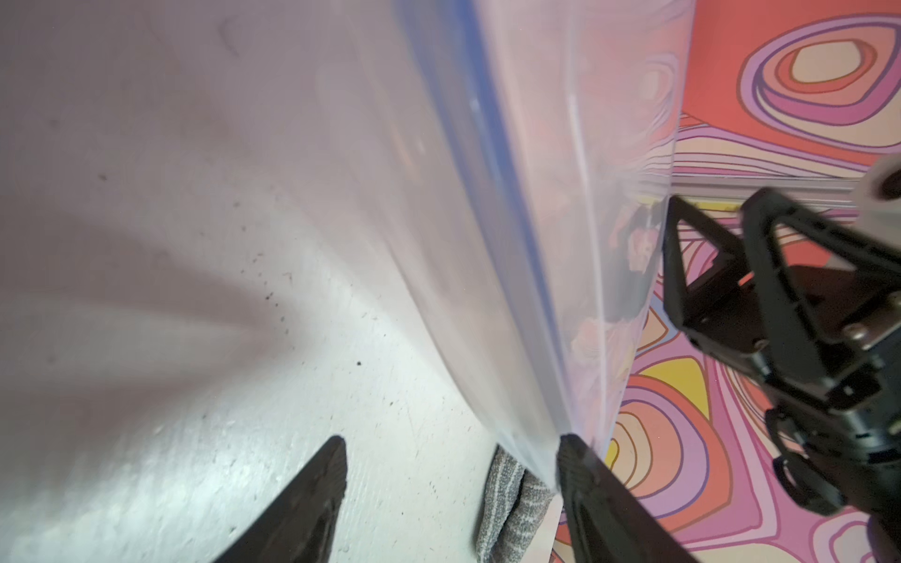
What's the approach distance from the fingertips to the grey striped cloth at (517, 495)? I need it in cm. approximately 10.3 centimeters
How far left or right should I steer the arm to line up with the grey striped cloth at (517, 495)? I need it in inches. 2.3 inches right
